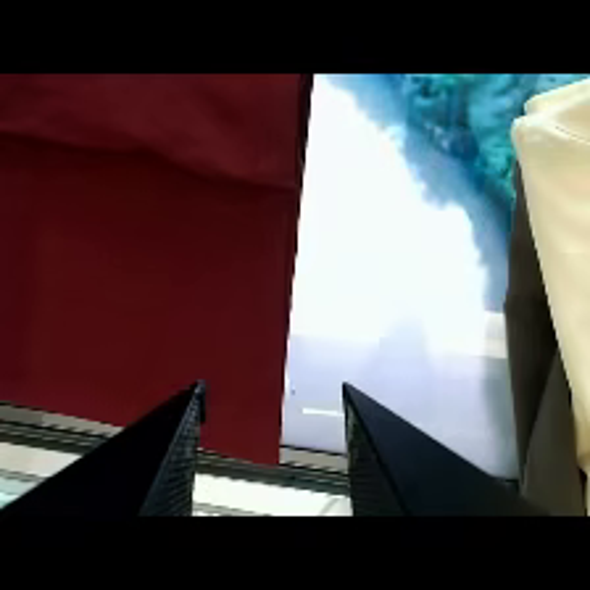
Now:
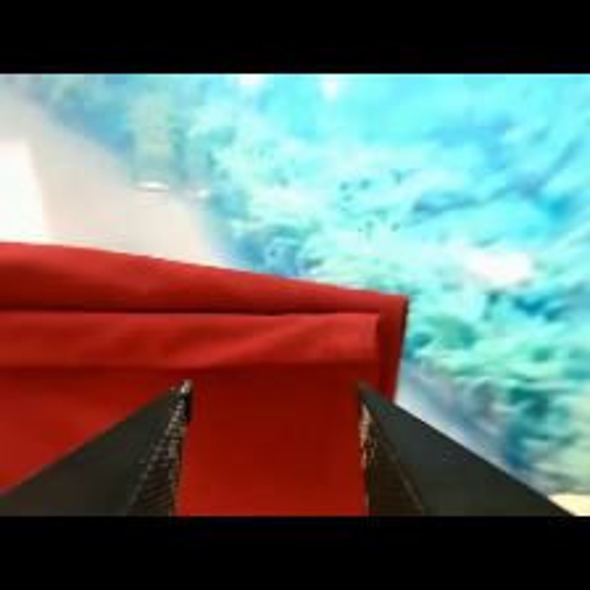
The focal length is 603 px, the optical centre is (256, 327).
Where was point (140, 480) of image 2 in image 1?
on the gripper
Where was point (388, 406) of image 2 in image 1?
on the gripper
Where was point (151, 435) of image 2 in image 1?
on the gripper
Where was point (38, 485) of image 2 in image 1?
on the gripper
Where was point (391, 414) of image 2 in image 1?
on the gripper
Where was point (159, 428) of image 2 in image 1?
on the gripper
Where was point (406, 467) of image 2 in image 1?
on the gripper
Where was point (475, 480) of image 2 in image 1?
on the gripper
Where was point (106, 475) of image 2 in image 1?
on the gripper
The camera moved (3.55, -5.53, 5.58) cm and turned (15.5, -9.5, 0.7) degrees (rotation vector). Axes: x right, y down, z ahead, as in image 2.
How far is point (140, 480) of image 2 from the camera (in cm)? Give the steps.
Match in image 1: it moves with the camera, so can't triangulate
Depth by eye ≈ 12.0 cm
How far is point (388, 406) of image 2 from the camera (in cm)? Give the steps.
Match in image 1: it moves with the camera, so can't triangulate
Depth by eye ≈ 14.7 cm
